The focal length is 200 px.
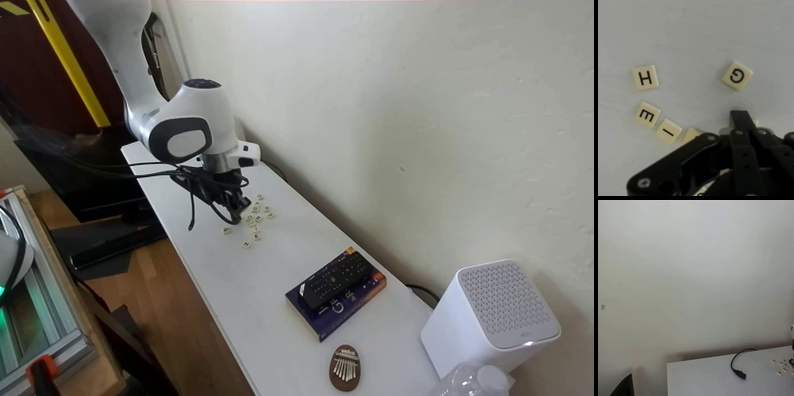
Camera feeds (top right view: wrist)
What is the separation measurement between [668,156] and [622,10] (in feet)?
0.391

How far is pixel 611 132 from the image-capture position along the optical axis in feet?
0.625

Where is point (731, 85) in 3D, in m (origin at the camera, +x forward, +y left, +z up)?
(0.164, -0.029, 0.010)

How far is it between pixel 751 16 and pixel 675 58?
0.068 m

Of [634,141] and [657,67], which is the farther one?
[634,141]

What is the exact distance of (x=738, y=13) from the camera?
0.151 m

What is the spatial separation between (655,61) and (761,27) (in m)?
0.088

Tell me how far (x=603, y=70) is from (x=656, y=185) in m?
0.123

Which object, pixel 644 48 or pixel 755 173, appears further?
pixel 644 48

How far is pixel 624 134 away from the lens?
0.622ft

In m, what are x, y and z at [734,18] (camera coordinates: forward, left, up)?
(0.152, -0.029, 0.061)

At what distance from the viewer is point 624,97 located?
0.586 feet

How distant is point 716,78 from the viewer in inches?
6.55

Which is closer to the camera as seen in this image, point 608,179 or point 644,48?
point 644,48

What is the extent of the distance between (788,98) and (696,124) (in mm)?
83

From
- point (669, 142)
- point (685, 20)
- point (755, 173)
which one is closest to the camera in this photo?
point (755, 173)

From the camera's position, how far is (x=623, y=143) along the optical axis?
193 mm

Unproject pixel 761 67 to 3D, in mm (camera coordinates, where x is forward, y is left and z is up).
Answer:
(161, -53, 25)

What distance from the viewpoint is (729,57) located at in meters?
0.161

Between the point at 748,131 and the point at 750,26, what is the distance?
0.081 metres

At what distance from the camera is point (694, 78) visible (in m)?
0.168

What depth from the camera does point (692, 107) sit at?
176mm

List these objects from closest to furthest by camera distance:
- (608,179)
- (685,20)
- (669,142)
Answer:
(685,20)
(669,142)
(608,179)
